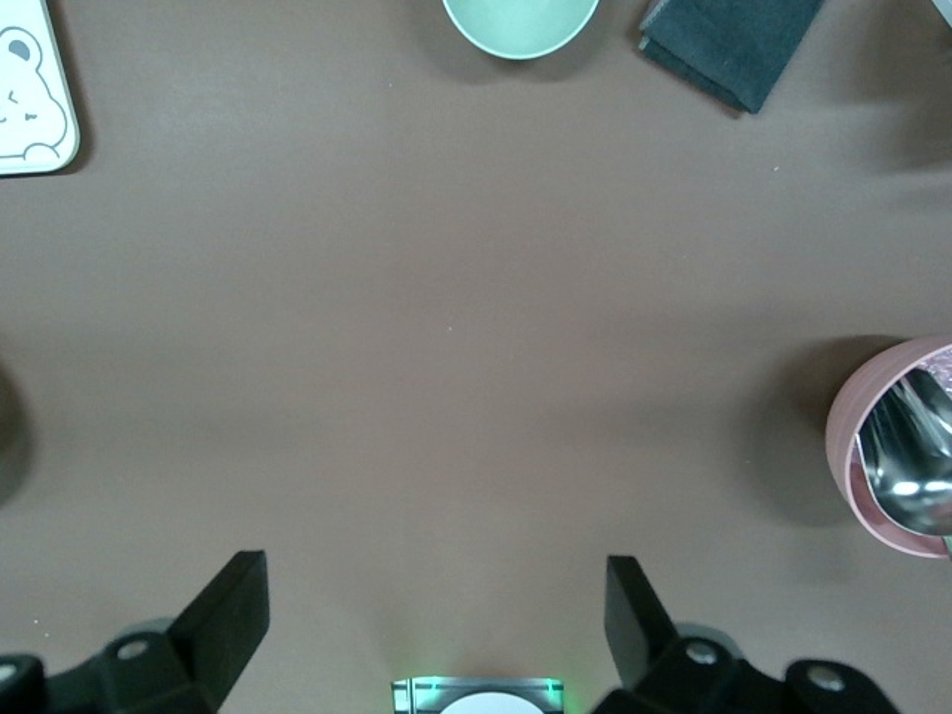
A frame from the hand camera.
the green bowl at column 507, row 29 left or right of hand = Right
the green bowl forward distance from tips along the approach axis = 323 mm
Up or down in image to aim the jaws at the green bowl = Up
